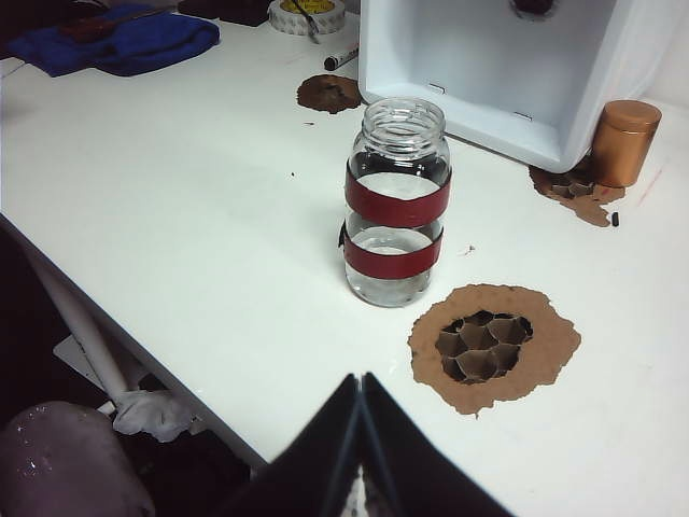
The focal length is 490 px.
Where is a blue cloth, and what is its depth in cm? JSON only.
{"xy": [146, 43], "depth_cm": 62.4}
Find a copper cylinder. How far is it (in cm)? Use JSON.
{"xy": [628, 124], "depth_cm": 41.7}
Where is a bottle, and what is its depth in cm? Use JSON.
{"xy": [398, 166], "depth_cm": 26.9}
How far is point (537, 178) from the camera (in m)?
0.461
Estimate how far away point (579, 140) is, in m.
0.434
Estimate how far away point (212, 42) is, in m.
0.695
